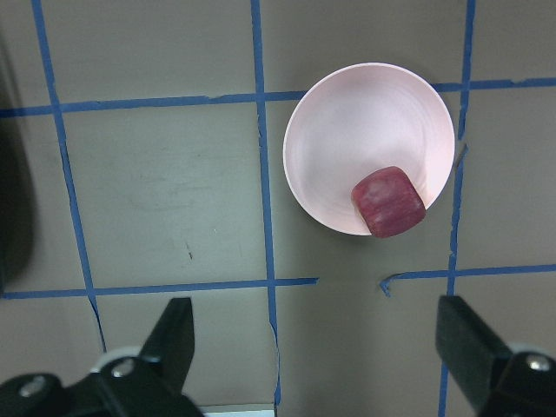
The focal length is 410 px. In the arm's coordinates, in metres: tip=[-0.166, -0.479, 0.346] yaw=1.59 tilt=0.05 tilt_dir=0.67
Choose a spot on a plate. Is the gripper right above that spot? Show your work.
Plate: at (371, 116)
Spot straight below the gripper: (292, 172)
Error right in the image ≈ 0.094 m
Error up in the image ≈ 0.060 m
Image right, in the arm's axes = (cos(yaw), sin(yaw)) = (cos(1.59), sin(1.59)) = (-0.019, 1.000)
Image up, in the arm's axes = (-sin(yaw), cos(yaw)) = (-1.000, -0.019)
Move = error right · image right + error up · image up = 0.094 · (-0.019, 1.000) + 0.060 · (-1.000, -0.019) = (-0.062, 0.093) m
New position = tip + move = (-0.166, -0.479) + (-0.062, 0.093) = (-0.228, -0.386) m
Length of the move = √((-0.062)² + 0.093²) = 0.112 m
Lined up (within 0.02 m)? 0.112 ≥ 0.02, so no
